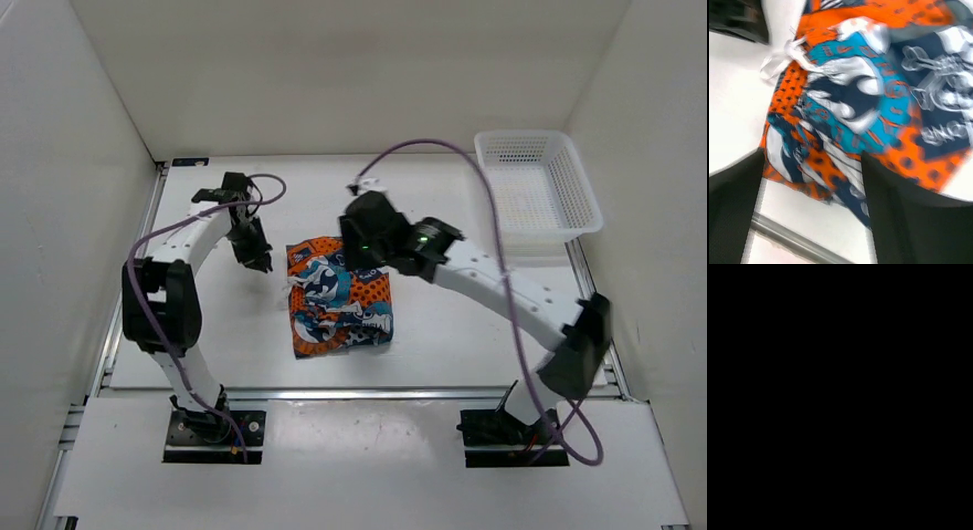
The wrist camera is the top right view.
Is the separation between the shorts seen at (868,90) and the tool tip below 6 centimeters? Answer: no
